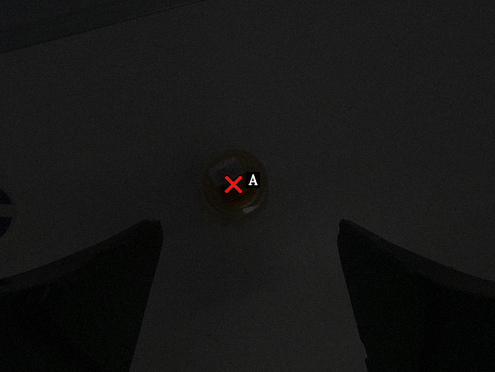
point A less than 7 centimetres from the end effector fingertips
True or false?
true
